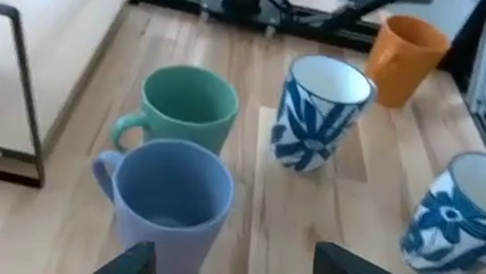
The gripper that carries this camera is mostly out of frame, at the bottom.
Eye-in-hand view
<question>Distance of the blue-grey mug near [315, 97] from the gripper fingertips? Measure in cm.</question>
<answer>Approx. 32.8 cm.</answer>
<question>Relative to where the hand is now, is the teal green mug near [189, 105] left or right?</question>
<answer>Left.</answer>
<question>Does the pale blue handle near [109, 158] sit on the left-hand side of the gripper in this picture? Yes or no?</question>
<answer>Yes.</answer>
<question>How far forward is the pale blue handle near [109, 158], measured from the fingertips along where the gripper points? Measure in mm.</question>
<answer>Approx. 228 mm.</answer>
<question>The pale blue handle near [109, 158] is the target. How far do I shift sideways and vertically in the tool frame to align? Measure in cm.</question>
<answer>Left: 8.3 cm, down: 3.9 cm.</answer>
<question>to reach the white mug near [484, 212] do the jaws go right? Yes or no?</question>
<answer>Yes.</answer>
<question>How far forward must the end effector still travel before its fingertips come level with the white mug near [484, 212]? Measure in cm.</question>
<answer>Approx. 21.1 cm.</answer>
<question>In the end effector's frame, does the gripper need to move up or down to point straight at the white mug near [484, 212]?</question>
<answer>Down.</answer>
